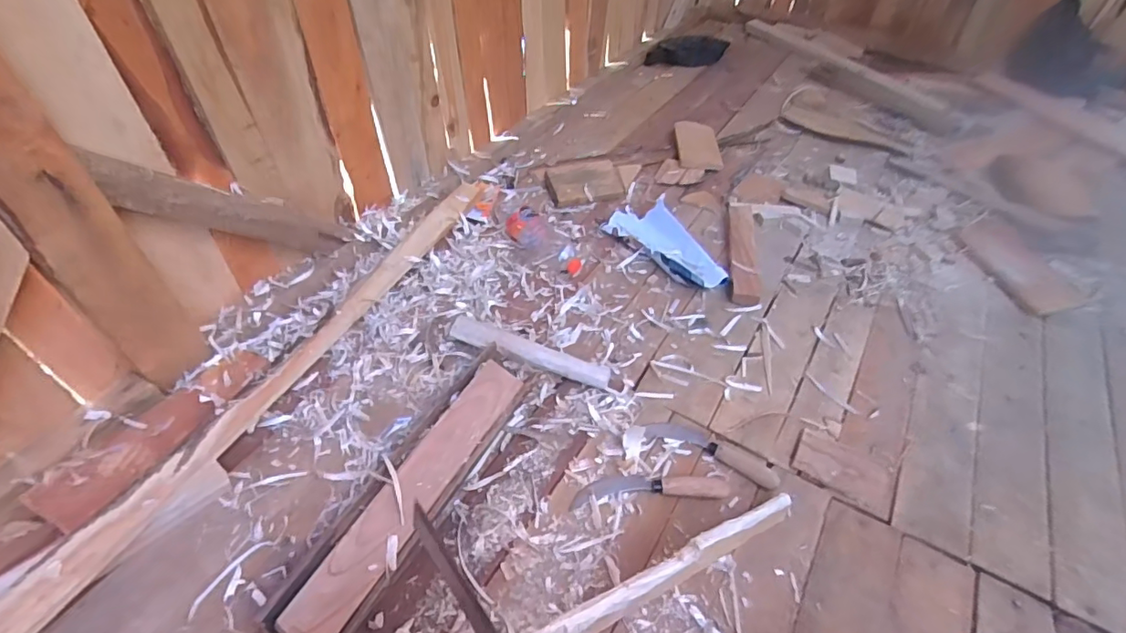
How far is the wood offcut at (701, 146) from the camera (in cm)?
134.5
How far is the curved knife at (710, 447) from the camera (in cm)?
77.6
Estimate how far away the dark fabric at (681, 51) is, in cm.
174.7
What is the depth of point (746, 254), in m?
1.076
